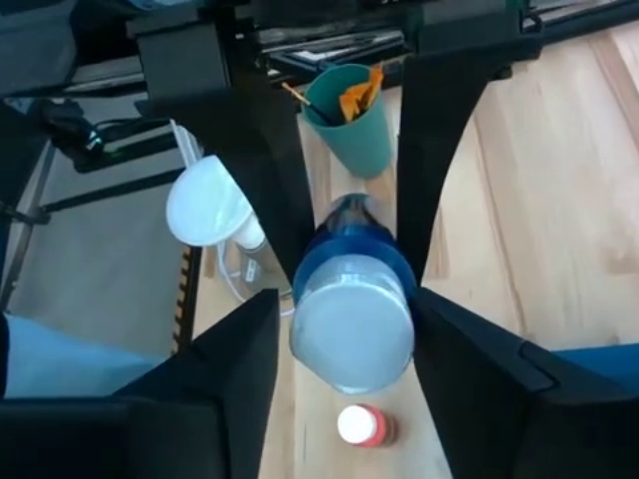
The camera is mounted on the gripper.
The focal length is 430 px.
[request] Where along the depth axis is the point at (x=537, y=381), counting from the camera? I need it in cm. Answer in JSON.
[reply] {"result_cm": 6.3}
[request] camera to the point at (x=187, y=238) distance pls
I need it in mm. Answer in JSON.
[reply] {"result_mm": 392}
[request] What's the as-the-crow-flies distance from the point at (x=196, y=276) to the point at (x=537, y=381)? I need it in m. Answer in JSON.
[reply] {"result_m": 0.553}
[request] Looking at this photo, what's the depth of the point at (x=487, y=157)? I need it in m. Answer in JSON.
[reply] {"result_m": 0.498}
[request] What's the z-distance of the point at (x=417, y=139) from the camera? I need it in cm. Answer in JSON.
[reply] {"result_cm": 11.1}
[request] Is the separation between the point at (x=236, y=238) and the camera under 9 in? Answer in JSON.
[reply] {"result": false}
